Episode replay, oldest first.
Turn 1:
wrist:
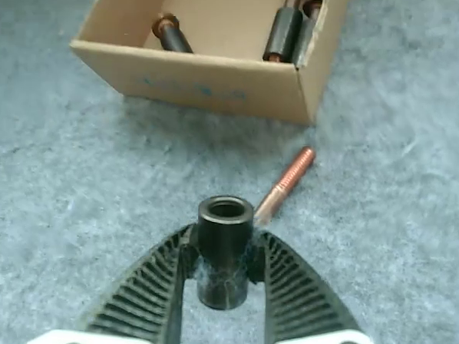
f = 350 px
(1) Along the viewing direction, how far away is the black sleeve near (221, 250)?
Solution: 11.0cm.
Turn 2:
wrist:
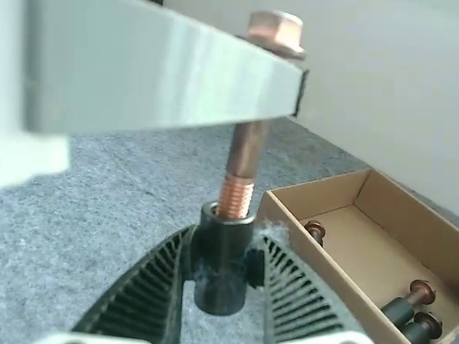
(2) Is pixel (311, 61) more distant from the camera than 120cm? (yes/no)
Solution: No.
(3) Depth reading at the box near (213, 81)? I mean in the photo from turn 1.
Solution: 19.5cm.
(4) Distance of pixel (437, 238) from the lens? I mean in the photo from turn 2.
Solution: 31.9cm.
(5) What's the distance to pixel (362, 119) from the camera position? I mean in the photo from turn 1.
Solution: 19.5cm.
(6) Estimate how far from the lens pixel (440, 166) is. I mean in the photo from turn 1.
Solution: 17.1cm.
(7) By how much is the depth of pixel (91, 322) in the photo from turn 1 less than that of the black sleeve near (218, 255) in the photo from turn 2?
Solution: 2.9cm.
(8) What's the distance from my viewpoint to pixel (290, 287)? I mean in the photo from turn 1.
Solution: 9.5cm.
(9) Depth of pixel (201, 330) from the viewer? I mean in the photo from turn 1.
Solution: 18.7cm.
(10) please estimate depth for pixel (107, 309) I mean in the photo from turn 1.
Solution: 8.6cm.
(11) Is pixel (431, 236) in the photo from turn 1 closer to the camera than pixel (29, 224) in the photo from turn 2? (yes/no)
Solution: Yes.
